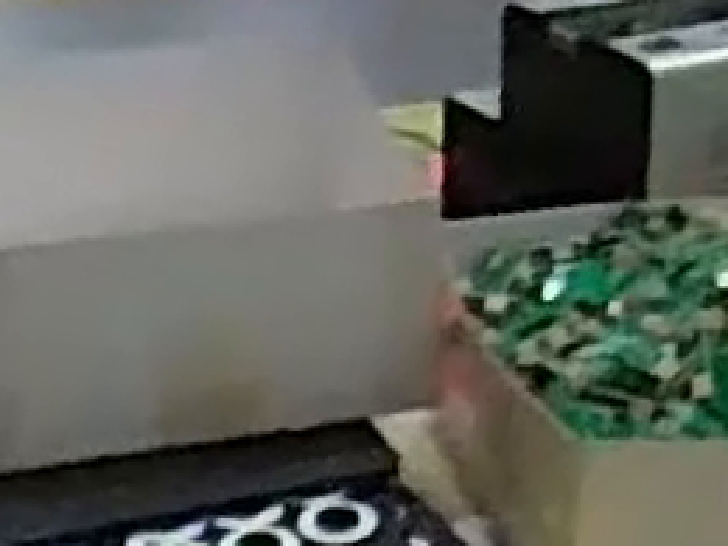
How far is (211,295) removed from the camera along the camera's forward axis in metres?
0.789

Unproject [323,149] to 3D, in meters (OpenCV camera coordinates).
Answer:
(-0.019, -0.058, 0.982)

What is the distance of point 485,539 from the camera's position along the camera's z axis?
80.9 cm

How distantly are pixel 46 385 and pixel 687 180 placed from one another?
31.9 centimetres

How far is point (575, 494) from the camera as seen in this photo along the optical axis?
2.358 feet

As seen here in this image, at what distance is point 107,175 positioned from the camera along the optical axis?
938 millimetres

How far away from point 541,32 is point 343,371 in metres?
0.244

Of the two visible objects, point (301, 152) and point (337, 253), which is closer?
point (337, 253)

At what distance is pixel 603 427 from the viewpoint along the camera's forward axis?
0.748 m

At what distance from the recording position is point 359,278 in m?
0.795

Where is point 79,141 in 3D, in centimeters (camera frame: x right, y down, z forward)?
(-12.5, -5.8, 93.5)

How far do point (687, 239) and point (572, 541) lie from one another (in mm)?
187

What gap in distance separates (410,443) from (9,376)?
0.203 m

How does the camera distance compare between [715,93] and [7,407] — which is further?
[715,93]

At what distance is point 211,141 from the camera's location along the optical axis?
3.169 feet

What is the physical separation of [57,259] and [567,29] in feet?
1.023

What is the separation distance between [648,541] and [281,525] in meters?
0.137

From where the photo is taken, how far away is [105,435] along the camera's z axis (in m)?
0.810

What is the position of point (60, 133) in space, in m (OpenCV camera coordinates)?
(-0.133, -0.061, 0.934)

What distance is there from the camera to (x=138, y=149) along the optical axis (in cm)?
94.7

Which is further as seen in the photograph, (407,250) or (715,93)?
(715,93)

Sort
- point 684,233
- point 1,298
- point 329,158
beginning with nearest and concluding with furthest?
point 1,298
point 684,233
point 329,158

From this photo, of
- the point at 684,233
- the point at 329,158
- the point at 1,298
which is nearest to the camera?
the point at 1,298
